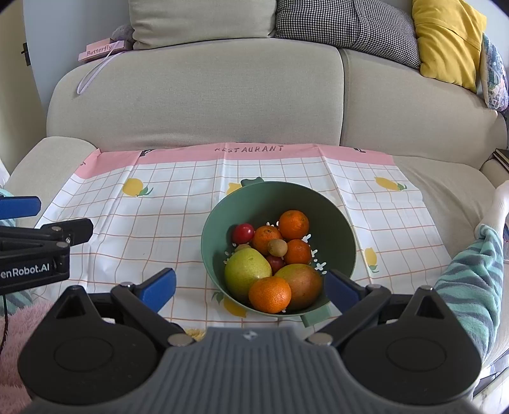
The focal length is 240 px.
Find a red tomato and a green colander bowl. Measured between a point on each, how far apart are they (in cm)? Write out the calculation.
Red tomato: pixel (242, 235), depth ≈ 35.2 cm
Green colander bowl: pixel (260, 202), depth ≈ 36.6 cm
Difference in the image plane ≈ 5.6 cm
Depth difference = 36.6 − 35.2 = 1.4 cm
Distance = √(difference in the image plane² + depth difference²) = √(5.6² + 1.4²) = 5.8 cm
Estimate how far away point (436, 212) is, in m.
0.43
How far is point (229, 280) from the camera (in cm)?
29.1
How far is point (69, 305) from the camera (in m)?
0.07
